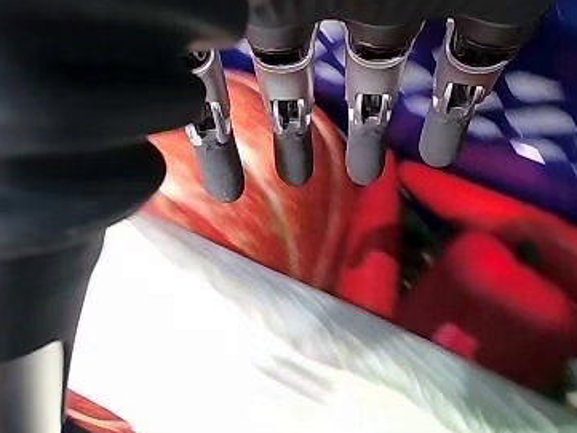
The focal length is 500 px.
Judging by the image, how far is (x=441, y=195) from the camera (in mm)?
302

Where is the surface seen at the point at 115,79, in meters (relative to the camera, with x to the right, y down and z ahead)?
(-0.017, -0.013, 0.056)

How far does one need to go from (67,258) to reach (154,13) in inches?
1.13

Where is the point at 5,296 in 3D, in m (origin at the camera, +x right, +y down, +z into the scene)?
(-0.031, 0.009, 0.058)

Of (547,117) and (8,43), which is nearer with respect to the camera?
(8,43)

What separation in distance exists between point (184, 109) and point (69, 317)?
0.03 meters

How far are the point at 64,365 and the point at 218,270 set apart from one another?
10.4 centimetres

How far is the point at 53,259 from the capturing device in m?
0.06

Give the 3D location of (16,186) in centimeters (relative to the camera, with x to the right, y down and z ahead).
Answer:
(-2.6, -0.3, 5.4)

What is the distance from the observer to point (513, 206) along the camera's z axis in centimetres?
27.8

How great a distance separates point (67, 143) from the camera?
5.4 cm

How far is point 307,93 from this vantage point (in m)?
0.14

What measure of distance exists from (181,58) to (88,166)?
16 millimetres

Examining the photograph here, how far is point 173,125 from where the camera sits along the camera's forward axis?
0.214 feet

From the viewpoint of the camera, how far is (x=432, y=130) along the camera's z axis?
0.15m

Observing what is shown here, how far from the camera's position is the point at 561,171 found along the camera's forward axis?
22.5cm

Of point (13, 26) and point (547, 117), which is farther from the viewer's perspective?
point (547, 117)

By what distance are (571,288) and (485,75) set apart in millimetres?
178

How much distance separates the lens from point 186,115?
0.07m

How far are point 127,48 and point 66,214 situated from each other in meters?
0.02
